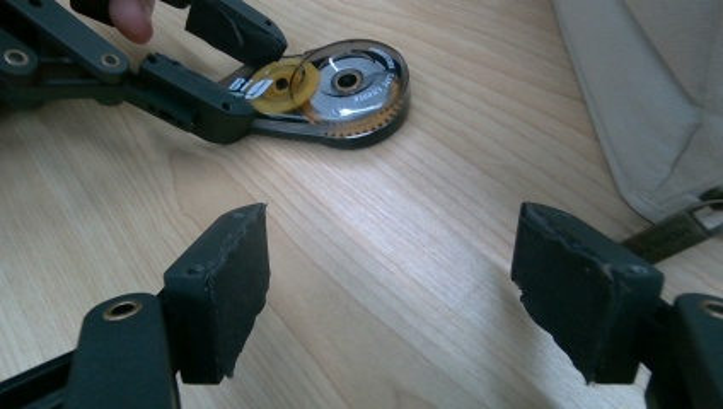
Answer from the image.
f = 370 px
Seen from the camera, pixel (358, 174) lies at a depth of 138 millimeters.
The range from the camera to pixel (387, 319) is 110 millimeters.
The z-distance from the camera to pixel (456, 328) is 107 millimeters.
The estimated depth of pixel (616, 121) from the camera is 116 millimeters.
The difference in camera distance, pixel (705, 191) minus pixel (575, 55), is -54 millimeters.
